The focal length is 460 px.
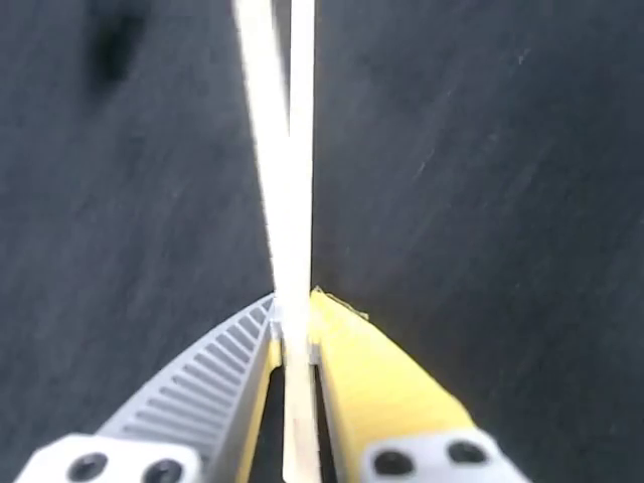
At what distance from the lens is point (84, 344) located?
0.107 meters

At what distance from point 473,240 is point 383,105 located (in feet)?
0.118

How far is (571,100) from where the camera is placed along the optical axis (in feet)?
0.322

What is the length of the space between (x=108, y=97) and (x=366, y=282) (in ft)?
0.229

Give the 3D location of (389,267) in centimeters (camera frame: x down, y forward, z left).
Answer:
(0.7, 10.3, -1.8)

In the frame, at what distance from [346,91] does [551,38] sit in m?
0.045

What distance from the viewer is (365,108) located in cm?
9.8

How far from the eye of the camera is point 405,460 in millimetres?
76

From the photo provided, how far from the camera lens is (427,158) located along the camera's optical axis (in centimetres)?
9.9

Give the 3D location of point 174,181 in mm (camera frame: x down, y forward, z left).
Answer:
(-12, 103, 31)

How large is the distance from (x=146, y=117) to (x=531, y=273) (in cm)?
9.3

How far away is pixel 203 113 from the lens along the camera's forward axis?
10.2cm

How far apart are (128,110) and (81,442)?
0.216 feet

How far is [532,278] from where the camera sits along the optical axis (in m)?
0.105

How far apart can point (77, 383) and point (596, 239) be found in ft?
0.407

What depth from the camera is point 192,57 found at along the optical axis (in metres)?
0.100

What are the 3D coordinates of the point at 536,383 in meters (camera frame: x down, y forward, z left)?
(0.035, 0.109, -0.054)

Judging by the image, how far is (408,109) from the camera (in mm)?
98
